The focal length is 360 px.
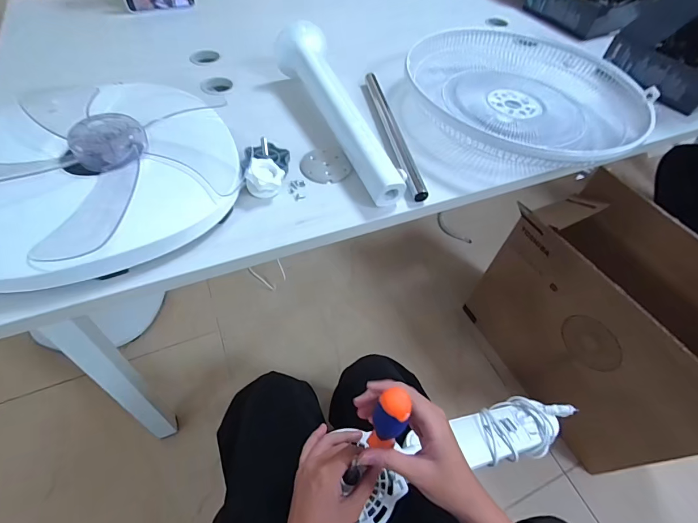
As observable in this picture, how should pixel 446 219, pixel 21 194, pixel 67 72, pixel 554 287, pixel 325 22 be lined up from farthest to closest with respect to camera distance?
pixel 446 219 → pixel 325 22 → pixel 554 287 → pixel 67 72 → pixel 21 194

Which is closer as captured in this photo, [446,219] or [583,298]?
[583,298]

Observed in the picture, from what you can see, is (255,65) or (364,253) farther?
(364,253)

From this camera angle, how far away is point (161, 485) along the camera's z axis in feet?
2.99

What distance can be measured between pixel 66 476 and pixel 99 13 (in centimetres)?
114.0

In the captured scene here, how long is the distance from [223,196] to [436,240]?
0.98m

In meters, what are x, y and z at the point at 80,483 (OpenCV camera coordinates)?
(-0.670, 0.554, 0.895)

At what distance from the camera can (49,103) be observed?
54.0 centimetres

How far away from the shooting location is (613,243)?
924 millimetres

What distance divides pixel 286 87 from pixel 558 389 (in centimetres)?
105.4

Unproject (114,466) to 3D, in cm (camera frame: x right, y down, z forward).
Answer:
(-59.8, 52.3, 91.5)

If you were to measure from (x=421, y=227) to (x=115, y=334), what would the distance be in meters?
1.05

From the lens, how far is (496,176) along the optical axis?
602 millimetres

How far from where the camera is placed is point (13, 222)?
0.42m

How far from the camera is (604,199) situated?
912mm

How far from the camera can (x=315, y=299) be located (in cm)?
125.0

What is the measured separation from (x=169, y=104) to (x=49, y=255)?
1.010ft

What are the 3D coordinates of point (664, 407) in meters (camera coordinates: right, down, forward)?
(0.671, 0.311, 0.764)

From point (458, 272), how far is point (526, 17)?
78.1cm

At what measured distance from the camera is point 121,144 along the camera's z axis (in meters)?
0.49

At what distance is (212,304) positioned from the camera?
1243mm

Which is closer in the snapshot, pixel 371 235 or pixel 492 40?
pixel 492 40

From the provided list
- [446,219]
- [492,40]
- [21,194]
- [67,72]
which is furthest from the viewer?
[446,219]
